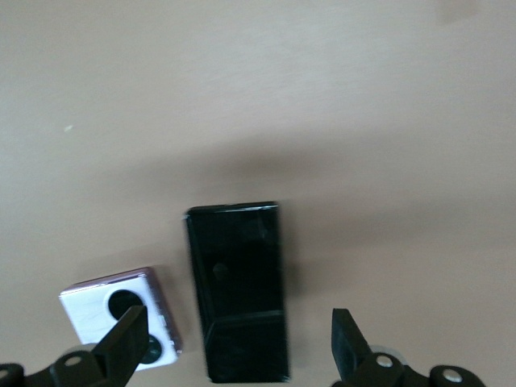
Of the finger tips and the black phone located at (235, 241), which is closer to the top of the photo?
the black phone located at (235, 241)
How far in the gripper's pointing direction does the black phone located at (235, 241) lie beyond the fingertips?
about 70 millimeters
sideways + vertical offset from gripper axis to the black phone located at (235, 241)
left 8 millimeters, up 23 millimeters
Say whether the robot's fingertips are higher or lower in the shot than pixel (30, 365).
higher
